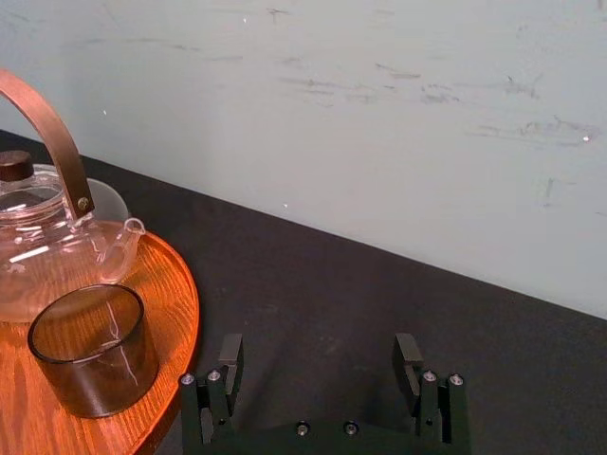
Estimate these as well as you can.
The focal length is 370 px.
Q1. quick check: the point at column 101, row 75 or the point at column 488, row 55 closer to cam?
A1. point at column 488, row 55

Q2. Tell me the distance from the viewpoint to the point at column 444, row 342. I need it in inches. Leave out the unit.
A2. 12.2

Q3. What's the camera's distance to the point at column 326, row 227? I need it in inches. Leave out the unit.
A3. 17.4

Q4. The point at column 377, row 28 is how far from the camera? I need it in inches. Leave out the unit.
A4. 12.4

